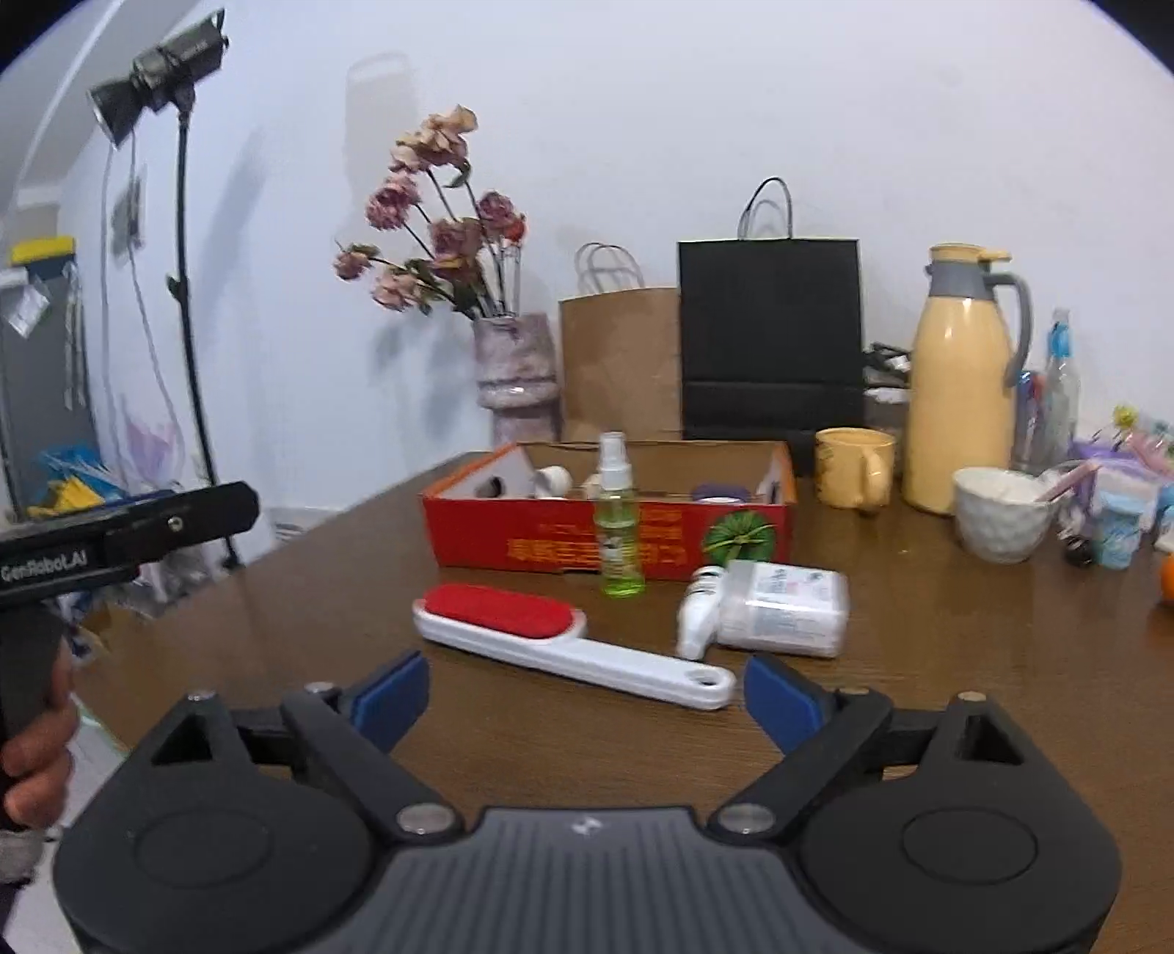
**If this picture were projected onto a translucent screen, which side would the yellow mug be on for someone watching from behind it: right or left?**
Left.

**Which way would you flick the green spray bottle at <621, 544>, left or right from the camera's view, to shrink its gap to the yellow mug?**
Right.

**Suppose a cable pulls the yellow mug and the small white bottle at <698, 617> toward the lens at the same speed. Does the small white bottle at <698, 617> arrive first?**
Yes.

